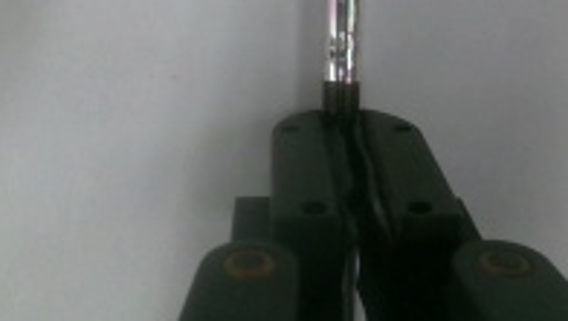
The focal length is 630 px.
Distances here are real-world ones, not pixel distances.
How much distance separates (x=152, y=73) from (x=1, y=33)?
25 millimetres

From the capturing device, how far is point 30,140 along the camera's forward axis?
4.08 inches

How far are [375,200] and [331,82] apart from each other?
2.7 cm

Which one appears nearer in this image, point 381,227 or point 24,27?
point 381,227

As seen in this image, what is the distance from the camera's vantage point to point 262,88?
0.10 metres

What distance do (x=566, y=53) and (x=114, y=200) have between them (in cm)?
8.1

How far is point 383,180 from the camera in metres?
0.08

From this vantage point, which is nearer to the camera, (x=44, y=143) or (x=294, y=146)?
(x=294, y=146)

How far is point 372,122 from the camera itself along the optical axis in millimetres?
88

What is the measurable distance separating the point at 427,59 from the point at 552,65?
0.02 metres

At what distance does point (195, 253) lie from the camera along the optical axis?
0.361 ft

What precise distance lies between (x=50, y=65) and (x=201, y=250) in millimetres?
40

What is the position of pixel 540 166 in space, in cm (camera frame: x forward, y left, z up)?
(11.1, -4.5, -0.1)

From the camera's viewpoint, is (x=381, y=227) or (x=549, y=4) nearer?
(x=381, y=227)

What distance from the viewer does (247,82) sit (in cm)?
10.4

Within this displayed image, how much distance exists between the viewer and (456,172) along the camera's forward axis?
0.360 ft

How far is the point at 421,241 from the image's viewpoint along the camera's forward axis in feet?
0.24

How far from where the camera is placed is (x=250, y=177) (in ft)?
0.35

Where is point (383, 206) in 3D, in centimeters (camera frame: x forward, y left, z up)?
(7.5, -1.2, -0.5)

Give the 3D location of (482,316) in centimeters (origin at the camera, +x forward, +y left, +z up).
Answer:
(6.2, -1.9, -1.5)

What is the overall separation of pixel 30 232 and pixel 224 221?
3.3 cm
